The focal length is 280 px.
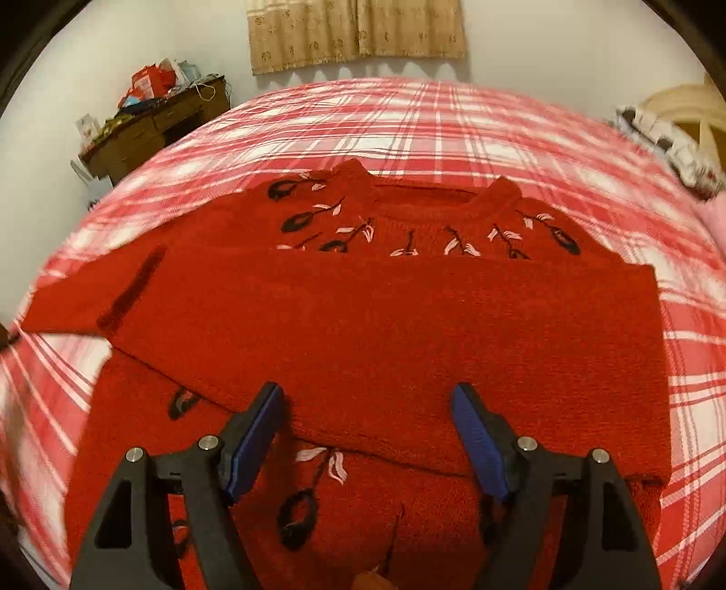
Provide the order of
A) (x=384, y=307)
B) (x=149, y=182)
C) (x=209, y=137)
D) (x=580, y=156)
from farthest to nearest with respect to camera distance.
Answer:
(x=209, y=137)
(x=149, y=182)
(x=580, y=156)
(x=384, y=307)

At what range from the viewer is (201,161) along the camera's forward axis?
1.137 ft

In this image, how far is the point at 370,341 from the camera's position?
12.9cm

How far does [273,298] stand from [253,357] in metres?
0.037

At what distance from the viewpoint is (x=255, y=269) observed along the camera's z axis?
0.165m

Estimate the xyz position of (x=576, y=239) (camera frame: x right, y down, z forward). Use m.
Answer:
(0.153, -0.052, 0.157)

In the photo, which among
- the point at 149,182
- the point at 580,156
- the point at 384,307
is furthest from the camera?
the point at 149,182

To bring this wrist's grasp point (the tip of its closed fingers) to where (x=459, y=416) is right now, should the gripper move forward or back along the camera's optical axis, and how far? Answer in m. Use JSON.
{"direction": "back", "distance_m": 0.032}

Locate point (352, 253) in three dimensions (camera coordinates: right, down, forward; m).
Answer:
(-0.009, -0.035, 0.167)

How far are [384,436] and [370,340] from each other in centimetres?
4.5

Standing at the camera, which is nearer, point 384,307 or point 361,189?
point 384,307

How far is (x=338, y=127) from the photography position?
0.354 metres

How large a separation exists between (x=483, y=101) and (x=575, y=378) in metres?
0.716

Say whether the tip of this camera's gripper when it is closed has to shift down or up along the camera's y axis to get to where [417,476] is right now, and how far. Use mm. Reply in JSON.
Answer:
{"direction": "down", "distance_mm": 26}

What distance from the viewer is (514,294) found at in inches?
5.34

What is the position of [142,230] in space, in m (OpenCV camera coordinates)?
(-0.264, -0.095, 0.238)

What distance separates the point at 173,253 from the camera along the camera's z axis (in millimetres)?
187

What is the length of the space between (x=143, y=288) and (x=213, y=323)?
91mm

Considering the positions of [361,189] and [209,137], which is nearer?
[361,189]

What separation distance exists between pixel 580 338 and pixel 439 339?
0.078m

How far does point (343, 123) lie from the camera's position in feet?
1.204

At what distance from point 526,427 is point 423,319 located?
70mm

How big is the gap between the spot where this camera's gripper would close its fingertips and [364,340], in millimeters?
23

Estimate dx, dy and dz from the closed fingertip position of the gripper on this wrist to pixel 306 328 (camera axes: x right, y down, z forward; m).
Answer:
(-0.031, -0.028, 0.006)

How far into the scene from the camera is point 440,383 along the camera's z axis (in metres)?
0.113

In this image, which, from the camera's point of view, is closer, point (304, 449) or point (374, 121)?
point (304, 449)

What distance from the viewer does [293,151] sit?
30.1cm
